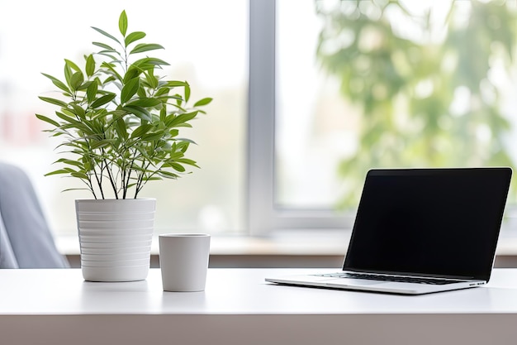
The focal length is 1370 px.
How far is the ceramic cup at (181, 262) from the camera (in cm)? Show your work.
Endpoints: (184, 233), (184, 291)
True size: about 9.5 cm
Size in the image = 291 - 233 = 58 px
Distance from the camera = focal length * true size / size in the image = 1370 * 9.5 / 58 = 224.4 cm
